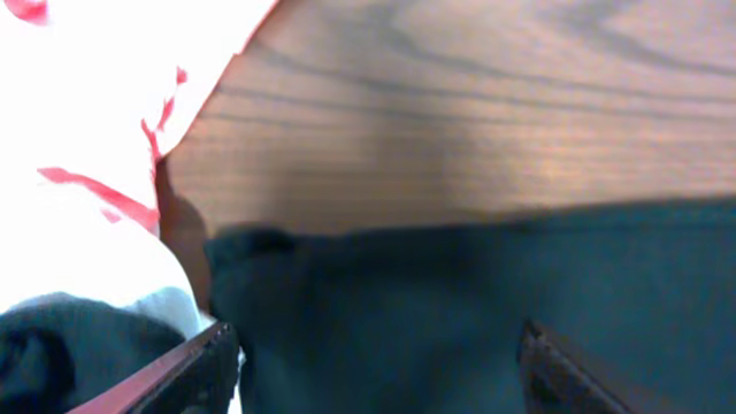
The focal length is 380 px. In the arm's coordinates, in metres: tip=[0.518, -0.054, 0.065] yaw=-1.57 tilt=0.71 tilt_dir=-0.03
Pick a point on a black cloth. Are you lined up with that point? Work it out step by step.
Black cloth: at (376, 315)
Where the gripper would land if lowered straight down: (364, 325)
Offset right in the image ≈ 0.005 m
Offset up in the image ≈ 0.004 m
Image right, in the arm's axes = (cos(yaw), sin(yaw)) = (cos(-1.57), sin(-1.57)) = (0.001, -1.000)
Image up, in the arm's axes = (-sin(yaw), cos(yaw)) = (1.000, 0.001)
Move = offset right · image right + offset up · image up = 0.005 · (0.001, -1.000) + 0.004 · (1.000, 0.001) = (0.004, -0.005) m
Goal = tip + move = (0.518, -0.054) + (0.004, -0.005) = (0.522, -0.059) m
Distance to move = √(0.004² + (-0.005)²) = 0.006 m
Lined up (within 0.02 m)? 0.006 < 0.02, so yes
